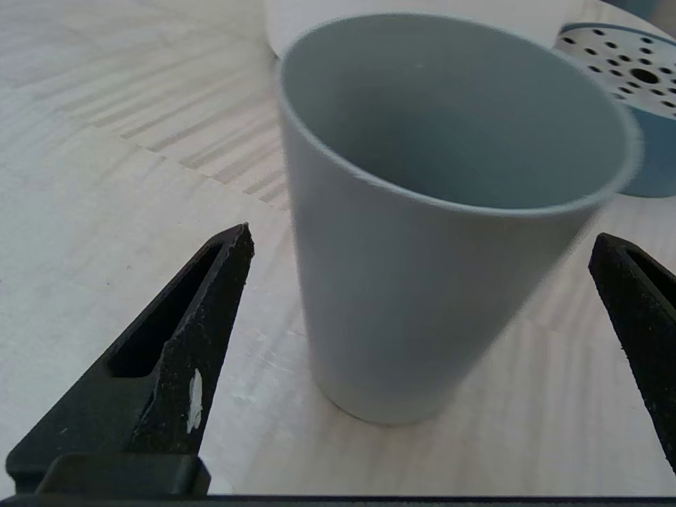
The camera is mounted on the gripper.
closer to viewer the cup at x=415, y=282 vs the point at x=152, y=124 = cup at x=415, y=282
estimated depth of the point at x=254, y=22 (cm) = 38
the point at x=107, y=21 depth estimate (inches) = 15
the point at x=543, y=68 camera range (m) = 0.12
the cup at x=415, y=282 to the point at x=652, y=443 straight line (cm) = 14
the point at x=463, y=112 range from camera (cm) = 14
